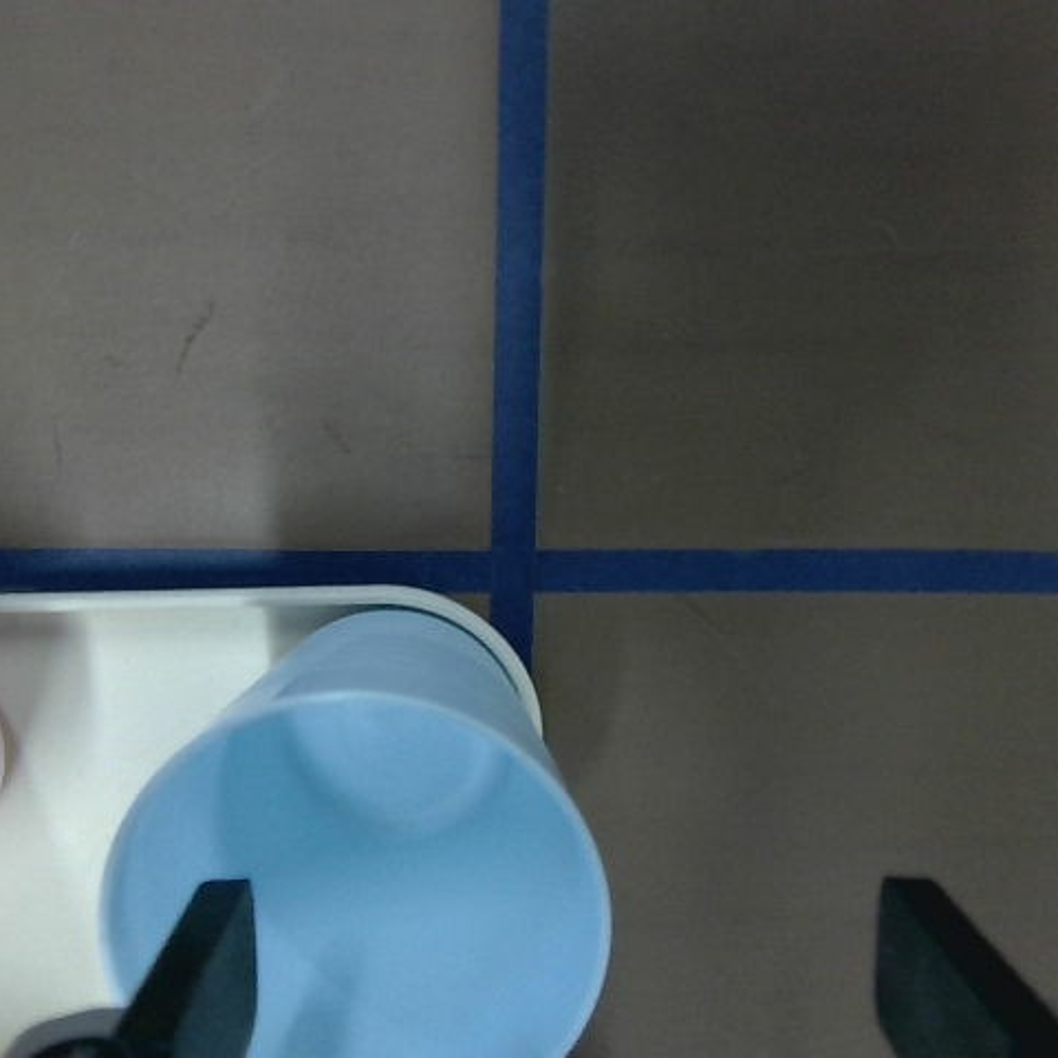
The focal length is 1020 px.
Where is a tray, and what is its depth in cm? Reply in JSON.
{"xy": [102, 682], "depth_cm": 23.2}
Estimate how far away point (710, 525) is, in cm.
23.0
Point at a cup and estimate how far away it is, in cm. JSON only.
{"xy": [382, 787], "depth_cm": 23.9}
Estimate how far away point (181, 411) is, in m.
0.222
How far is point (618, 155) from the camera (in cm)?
21.3
